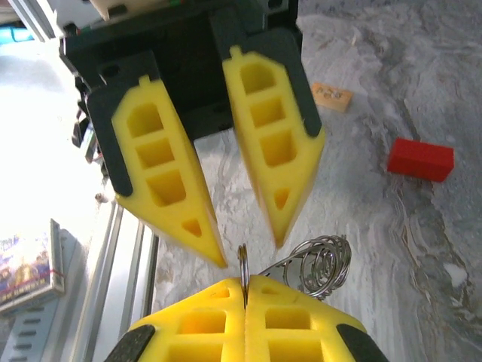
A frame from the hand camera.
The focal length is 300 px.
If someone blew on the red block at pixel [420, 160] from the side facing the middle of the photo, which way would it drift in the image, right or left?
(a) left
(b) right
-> b
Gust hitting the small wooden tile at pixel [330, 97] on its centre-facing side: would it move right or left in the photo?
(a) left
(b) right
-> b
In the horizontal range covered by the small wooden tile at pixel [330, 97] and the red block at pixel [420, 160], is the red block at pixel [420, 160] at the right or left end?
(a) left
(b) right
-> b
